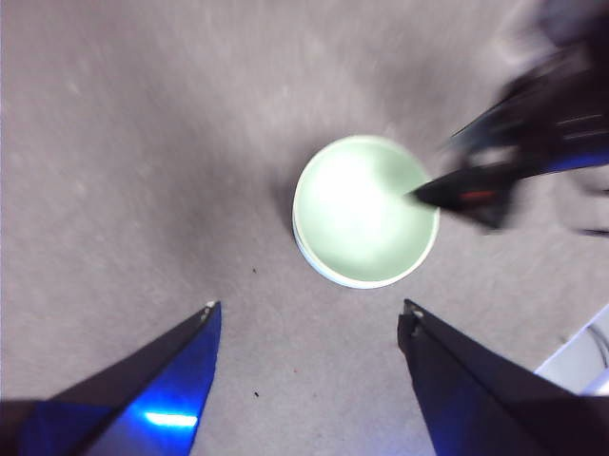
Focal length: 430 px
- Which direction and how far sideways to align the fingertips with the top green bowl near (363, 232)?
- right 56 millimeters
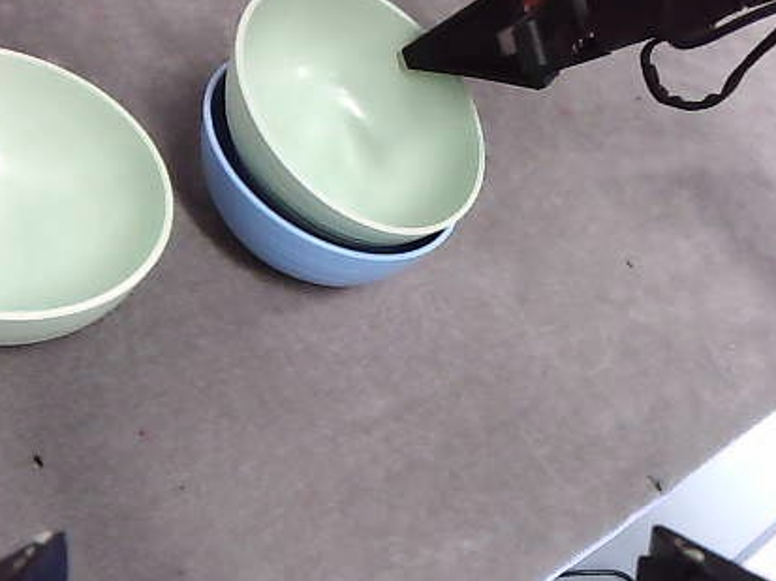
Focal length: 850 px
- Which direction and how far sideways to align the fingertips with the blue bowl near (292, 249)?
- left 30 millimeters
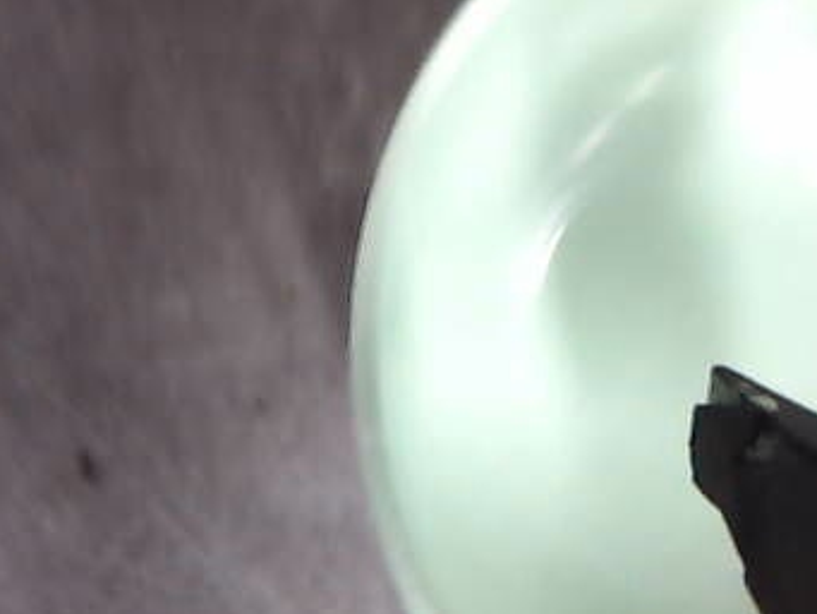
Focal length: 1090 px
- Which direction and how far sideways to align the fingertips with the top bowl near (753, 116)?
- right 73 millimeters
